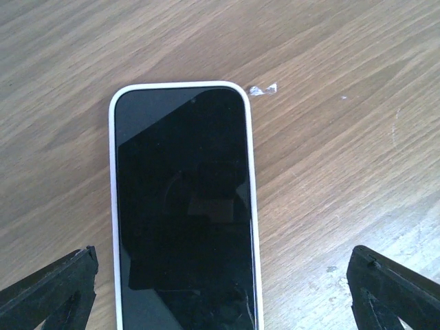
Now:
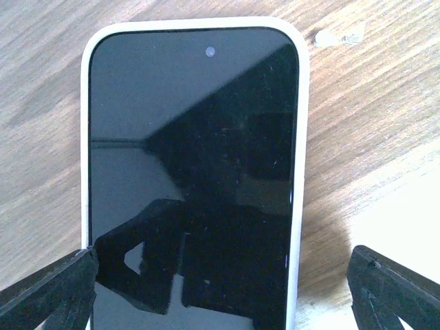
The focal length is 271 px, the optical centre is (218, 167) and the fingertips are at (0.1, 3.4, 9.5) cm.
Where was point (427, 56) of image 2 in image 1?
[312, 100]
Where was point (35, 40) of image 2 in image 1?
[65, 92]
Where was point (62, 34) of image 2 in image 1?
[86, 88]
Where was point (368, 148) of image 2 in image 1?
[287, 154]
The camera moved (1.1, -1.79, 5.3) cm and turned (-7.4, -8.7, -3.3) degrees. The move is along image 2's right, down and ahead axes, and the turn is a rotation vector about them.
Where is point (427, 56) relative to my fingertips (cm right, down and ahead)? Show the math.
In image 1: (312, 100)
Lens distortion: small
Corrected for the turn = (312, 100) rotated by (7.4, 8.7, 3.3) degrees = (372, 63)
Shift in x = 372 − 427 = -55 px
Pixels from centre = 372 − 218 = 154 px
Depth = (focal length × move right − pixels from centre × move ahead) ÷ shift = (271 × 1.1 − 154 × 5.3) ÷ (-55) = (298.1 − 816.2) ÷ (-55) = -518.1 ÷ (-55) = 9.4 cm
Right of the camera = (x − centre x) × depth ÷ focal length = (427 − 218) × 9.4 ÷ 271 = 7.2 cm
Down from the camera = (y − centre y) × depth ÷ focal length = (56 − 167) × 9.4 ÷ 271 = -3.9 cm
Offset = (right, down, depth) − fingertips = (7.2, -3.9, 9.4) − (0.1, 3.4, 9.5) = (7.1, -7.3, -0.1) cm
Between the fingers? no
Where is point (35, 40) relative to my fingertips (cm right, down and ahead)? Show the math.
In image 1: (65, 92)
Lens distortion: small
Corrected for the turn = (65, 92) rotated by (7.4, 8.7, 3.3) degrees = (115, 52)
Shift in x = 115 − 35 = 80 px
Pixels from centre = 115 − 218 = -103 px
Depth = (focal length × move right − pixels from centre × move ahead) ÷ shift = (271 × 1.1 − (-103) × 5.3) ÷ 80 = (298.1 − (-545.9)) ÷ 80 = 844 ÷ 80 = 10.6 cm
Right of the camera = (x − centre x) × depth ÷ focal length = (35 − 218) × 10.6 ÷ 271 = -7.2 cm
Down from the camera = (y − centre y) × depth ÷ focal length = (40 − 167) × 10.6 ÷ 271 = -5.0 cm
Offset = (right, down, depth) − fingertips = (-7.2, -5.0, 10.6) − (0.1, 3.4, 9.5) = (-7.3, -8.4, 1.1) cm
Between the fingers? no
